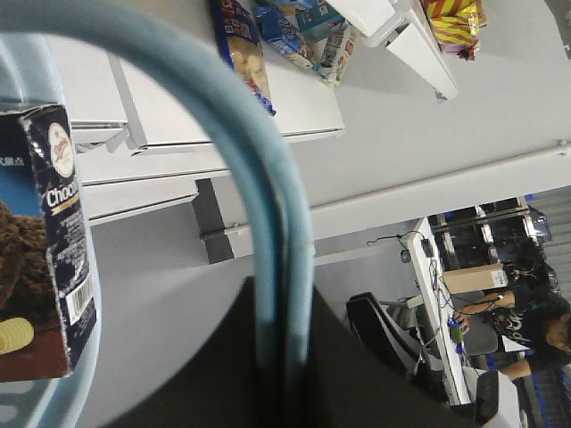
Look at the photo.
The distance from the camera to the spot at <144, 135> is 0.51 m.
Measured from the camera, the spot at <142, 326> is 1.31 m away.
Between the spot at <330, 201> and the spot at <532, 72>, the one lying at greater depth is the spot at <330, 201>.
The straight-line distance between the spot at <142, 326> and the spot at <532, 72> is 1.29 m.
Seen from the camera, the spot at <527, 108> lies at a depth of 1.18 m.
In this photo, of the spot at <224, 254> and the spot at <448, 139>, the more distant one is the spot at <224, 254>.
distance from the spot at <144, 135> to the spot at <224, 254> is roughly 1.12 m
